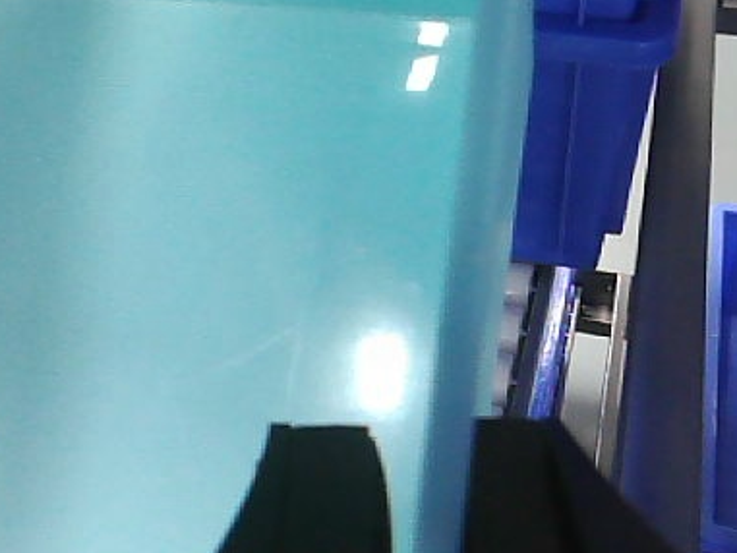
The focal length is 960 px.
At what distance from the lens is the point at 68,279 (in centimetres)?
23.5

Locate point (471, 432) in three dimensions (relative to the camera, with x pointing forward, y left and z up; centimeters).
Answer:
(11.0, -1.2, -1.8)

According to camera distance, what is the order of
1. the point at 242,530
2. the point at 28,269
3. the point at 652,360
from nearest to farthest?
the point at 242,530
the point at 28,269
the point at 652,360

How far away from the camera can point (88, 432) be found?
0.783 feet

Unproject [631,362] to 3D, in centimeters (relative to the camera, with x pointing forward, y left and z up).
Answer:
(50.4, -13.9, -4.5)

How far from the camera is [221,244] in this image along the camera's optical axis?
0.24m

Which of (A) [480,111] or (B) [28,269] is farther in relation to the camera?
(B) [28,269]

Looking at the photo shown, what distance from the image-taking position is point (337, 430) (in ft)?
0.36

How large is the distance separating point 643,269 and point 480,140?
43.9 cm

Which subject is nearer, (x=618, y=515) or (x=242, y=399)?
(x=618, y=515)

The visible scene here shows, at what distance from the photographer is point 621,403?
492mm

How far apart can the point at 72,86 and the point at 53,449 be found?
90 millimetres

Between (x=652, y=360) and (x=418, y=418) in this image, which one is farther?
(x=652, y=360)

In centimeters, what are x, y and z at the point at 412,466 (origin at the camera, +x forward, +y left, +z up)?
(22.2, -1.0, -4.4)

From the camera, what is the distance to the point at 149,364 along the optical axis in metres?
0.24

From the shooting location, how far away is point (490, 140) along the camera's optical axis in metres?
0.13

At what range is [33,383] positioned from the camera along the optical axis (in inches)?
9.31

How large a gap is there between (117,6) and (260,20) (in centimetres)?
3.7

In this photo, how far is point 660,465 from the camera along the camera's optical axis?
457 millimetres

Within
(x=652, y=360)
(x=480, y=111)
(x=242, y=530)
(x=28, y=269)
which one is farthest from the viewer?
(x=652, y=360)

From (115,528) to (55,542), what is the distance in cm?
1.5

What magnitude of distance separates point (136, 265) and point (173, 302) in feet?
0.04

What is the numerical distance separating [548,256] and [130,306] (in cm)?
36.8
